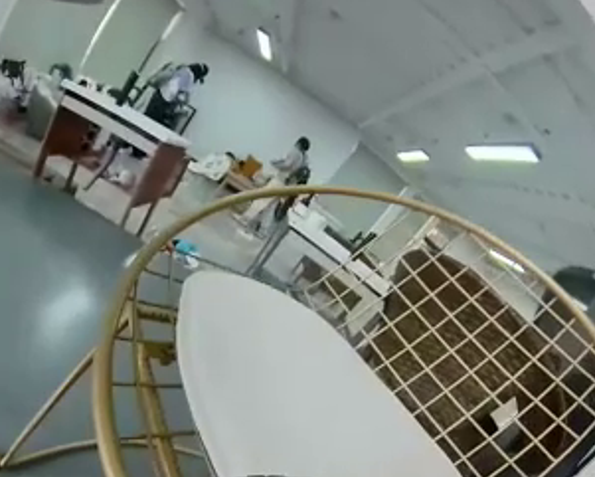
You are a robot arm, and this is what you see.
**Please verify whether the lens is less than 2.4 metres from the spot at pixel <89, 244>.
[1] Yes
[2] No**
[1] Yes

**By what amount is the spot at pixel <536, 250> deeper than the spot at pixel <60, 460>?
[1] 6.5 metres
[2] 4.2 metres**
[2] 4.2 metres

**Which is nearest the camera out of the spot at pixel <427, 97> and the spot at pixel <514, 206>?
[1] the spot at pixel <514, 206>
[2] the spot at pixel <427, 97>**
[2] the spot at pixel <427, 97>

**Tell me the distance from the camera to the spot at pixel <473, 167>.
[1] 4.4 metres
[2] 2.7 metres
[3] 11.6 metres
[4] 7.2 metres**
[1] 4.4 metres

**how far between the spot at pixel <536, 250> and the spot at pixel <427, 97>
[1] 4.6 metres
[2] 9.3 metres
[3] 6.5 metres
[4] 3.2 metres**
[4] 3.2 metres

